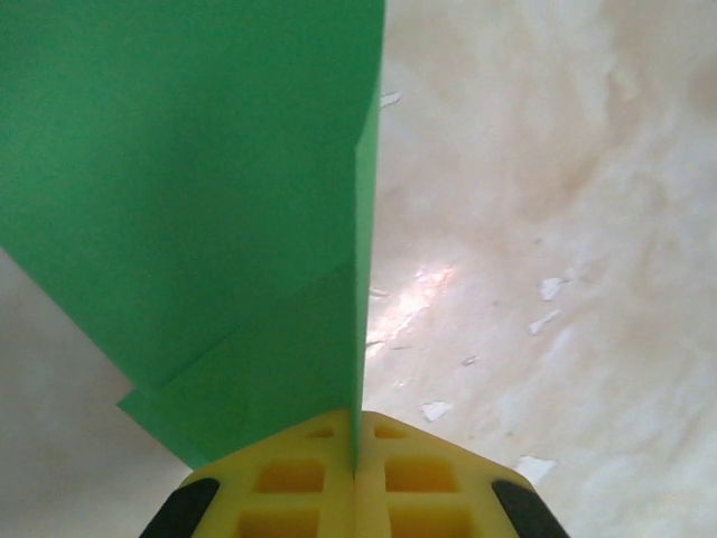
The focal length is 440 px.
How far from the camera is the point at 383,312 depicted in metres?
0.11

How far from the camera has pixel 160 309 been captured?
0.09 metres

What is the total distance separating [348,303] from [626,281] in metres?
0.09

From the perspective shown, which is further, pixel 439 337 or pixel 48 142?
pixel 439 337

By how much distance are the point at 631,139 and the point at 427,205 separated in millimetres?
68

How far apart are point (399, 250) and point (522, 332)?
46 mm

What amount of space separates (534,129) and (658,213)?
0.175ft

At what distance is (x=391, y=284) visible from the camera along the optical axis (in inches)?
4.26

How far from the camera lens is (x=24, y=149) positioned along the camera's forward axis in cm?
7.8

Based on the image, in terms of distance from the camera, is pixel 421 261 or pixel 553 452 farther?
pixel 553 452

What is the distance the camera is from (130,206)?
0.280 feet

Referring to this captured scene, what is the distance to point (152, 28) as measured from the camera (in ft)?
0.27

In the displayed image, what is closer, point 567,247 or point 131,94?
point 131,94

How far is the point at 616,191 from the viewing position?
12.7 centimetres

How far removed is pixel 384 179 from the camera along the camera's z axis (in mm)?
104

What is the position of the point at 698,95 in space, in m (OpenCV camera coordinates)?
(0.105, -0.054, 0.132)

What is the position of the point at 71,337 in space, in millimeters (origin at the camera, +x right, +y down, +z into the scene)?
(-56, 13, 87)
